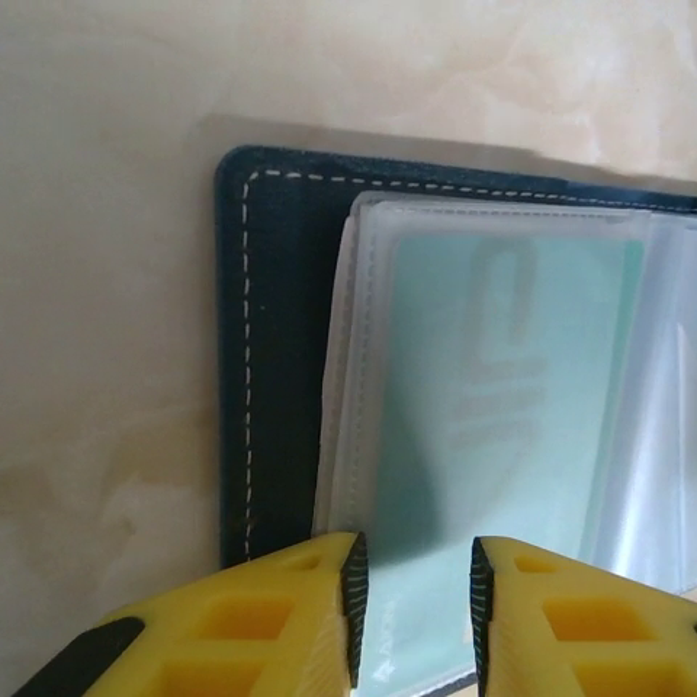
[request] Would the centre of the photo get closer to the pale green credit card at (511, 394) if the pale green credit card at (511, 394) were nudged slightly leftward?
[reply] yes
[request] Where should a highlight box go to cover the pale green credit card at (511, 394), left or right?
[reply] right
